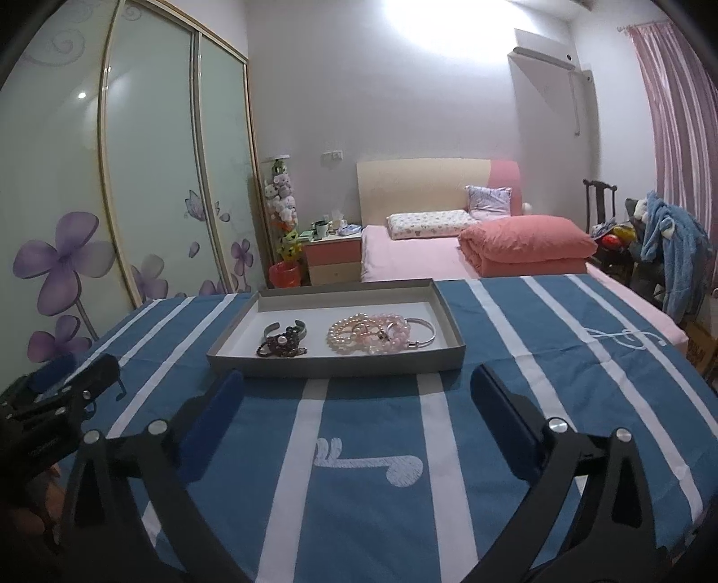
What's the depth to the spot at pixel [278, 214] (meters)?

About 2.202 m.

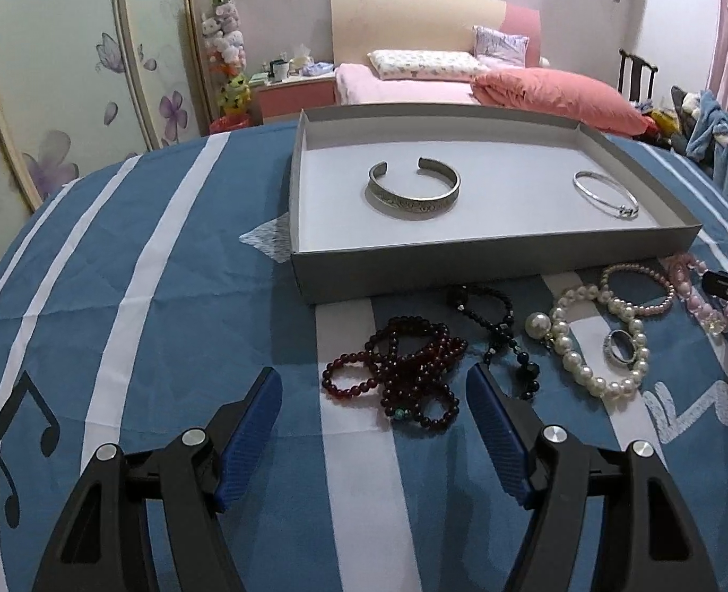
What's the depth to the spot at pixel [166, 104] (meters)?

About 1.234 m.

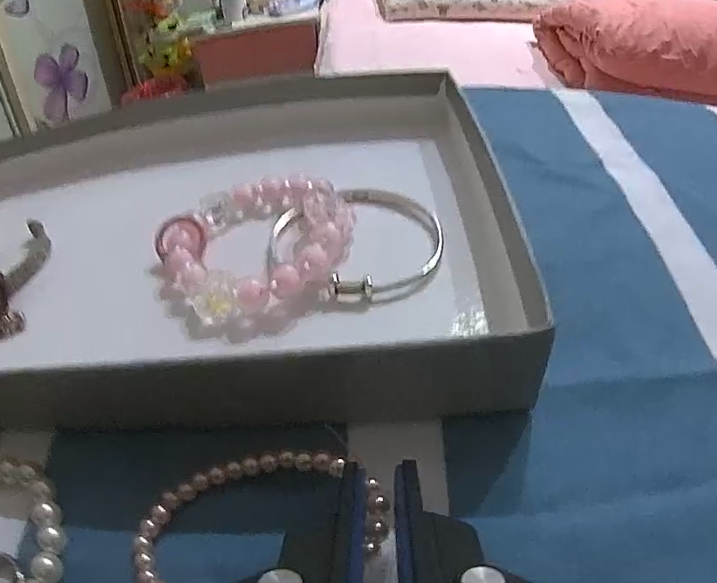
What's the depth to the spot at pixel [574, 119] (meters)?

About 0.312 m.

